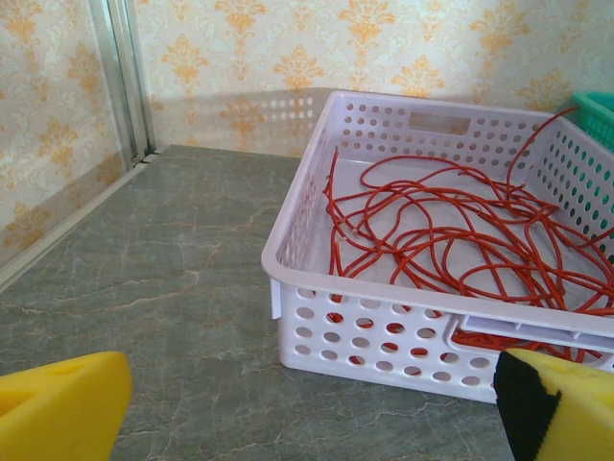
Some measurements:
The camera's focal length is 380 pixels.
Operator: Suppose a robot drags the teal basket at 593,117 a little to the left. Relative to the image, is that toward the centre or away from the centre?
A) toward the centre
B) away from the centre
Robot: A
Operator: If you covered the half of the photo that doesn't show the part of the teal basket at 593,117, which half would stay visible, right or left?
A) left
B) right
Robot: B
